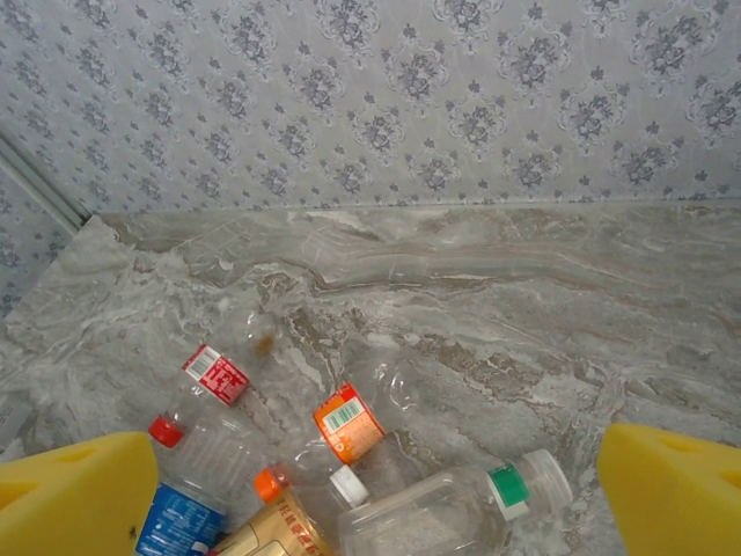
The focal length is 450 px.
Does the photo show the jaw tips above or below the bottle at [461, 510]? In the photo, the jaw tips are above the bottle at [461, 510].
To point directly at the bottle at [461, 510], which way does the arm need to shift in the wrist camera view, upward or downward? To point right at the bottle at [461, 510], the image-frame shift for the gripper is down.
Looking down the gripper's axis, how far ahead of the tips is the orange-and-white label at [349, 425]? Along the tool axis, the orange-and-white label at [349, 425] sits beyond the tool tip by 206 mm.
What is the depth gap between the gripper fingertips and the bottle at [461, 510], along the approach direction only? The bottle at [461, 510] lies ahead of the gripper tips, along the gripper axis, by 171 mm.
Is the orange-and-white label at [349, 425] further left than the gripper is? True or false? True.
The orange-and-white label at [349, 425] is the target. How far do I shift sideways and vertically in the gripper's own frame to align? The in-plane displacement from the gripper axis to the orange-and-white label at [349, 425] amounts to 19 mm left and 188 mm down.
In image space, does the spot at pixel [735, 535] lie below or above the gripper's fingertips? The spot at pixel [735, 535] appears below the gripper's fingertips in the frame.
